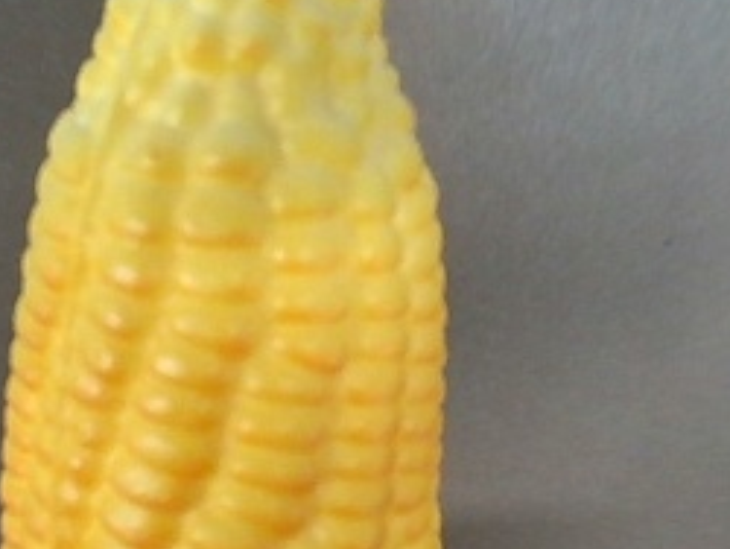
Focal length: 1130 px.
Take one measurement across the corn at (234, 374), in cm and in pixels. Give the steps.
Actual size ≈ 4.2 cm
Opposite edges: (12, 370), (441, 379)
Apparent size = √((441 − 12)² + (379 − 370)²) = 429 px
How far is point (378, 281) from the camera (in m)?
0.098
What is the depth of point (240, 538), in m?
0.100
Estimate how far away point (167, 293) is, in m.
0.096
